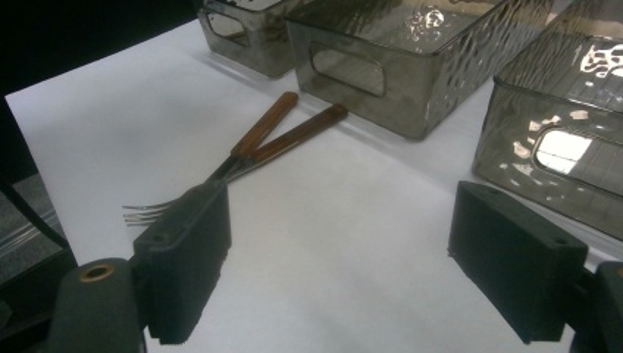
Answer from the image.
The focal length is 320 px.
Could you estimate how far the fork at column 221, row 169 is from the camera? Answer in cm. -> 26.2 cm.
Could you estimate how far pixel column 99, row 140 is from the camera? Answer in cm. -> 33.1 cm.
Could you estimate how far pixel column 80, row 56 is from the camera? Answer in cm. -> 102.5 cm.
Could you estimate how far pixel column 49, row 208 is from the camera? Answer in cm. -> 113.4 cm.
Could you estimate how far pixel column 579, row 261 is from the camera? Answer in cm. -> 6.3 cm.
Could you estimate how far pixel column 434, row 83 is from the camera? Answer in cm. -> 22.8 cm.
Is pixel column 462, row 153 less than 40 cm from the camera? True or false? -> True.
